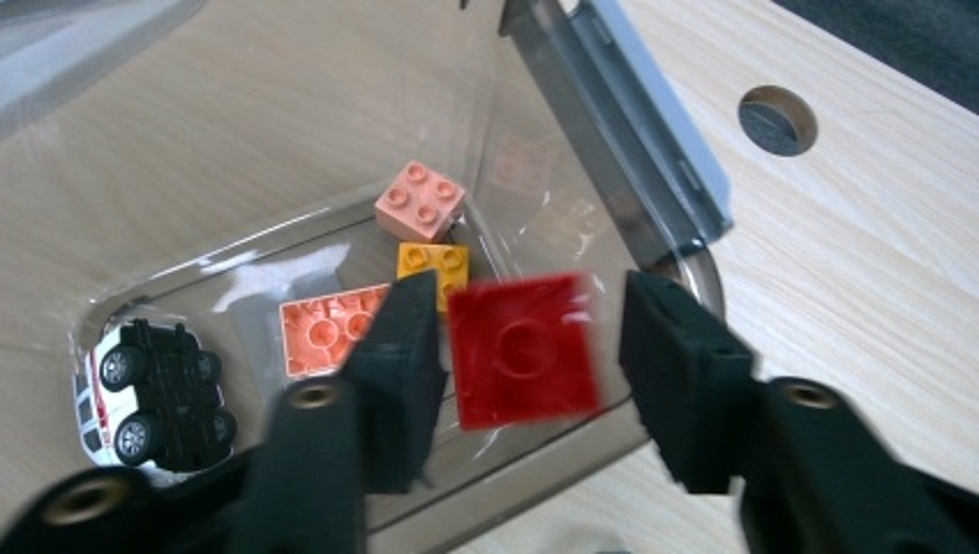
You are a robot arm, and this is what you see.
If the salmon flat brick at (324, 331) stays put and the toy car is nudged so they separate, which way is the toy car nudged, right or left, as the camera sees it? -> left
After turning the picture upside down, would the pink brick at (419, 201) end up nearer the top edge than the toy car? -> no
Sorting objects by depth in ascending order, with depth measured from the camera, which comes last, the toy car or the red square brick at (520, 352)? -> the toy car
If this photo were rotated 180 degrees, would the toy car end up to the right or left of the red square brick at (520, 352)? -> right
If a robot wrongly reported which side of the red square brick at (520, 352) the salmon flat brick at (324, 331) is on, what did it report, right or left? -> right
